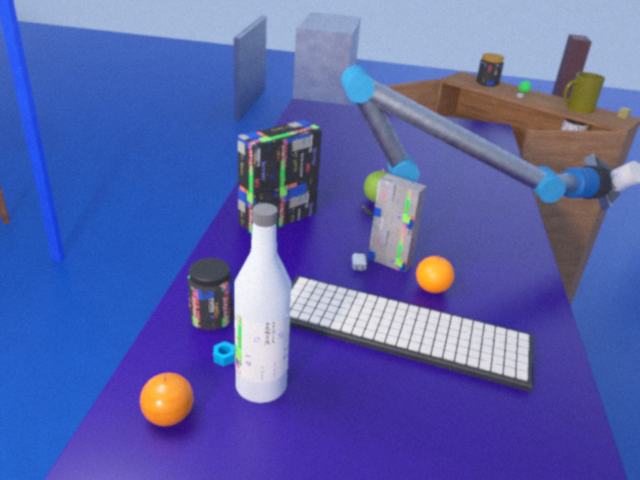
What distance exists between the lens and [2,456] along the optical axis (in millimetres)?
1600

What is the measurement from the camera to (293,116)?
1848mm

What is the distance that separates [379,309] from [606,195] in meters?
0.56

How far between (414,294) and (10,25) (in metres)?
1.63

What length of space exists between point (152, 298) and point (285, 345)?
60.12 inches

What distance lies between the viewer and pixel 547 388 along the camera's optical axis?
91.0 centimetres

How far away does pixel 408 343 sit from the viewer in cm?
95.6

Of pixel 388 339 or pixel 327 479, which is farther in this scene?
pixel 388 339

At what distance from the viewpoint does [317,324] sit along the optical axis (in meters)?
0.98

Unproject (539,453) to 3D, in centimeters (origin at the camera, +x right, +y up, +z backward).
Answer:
(30.3, -29.5, -80.4)

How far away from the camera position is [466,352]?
94.3 cm

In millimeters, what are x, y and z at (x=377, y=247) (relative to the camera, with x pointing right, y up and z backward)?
(115, -15, -1161)

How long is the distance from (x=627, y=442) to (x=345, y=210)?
1.21m

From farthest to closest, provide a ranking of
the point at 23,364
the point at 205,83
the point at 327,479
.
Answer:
1. the point at 205,83
2. the point at 23,364
3. the point at 327,479

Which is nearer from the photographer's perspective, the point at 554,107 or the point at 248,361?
the point at 248,361

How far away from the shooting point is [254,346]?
79.0cm

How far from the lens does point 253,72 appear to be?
4.00 metres
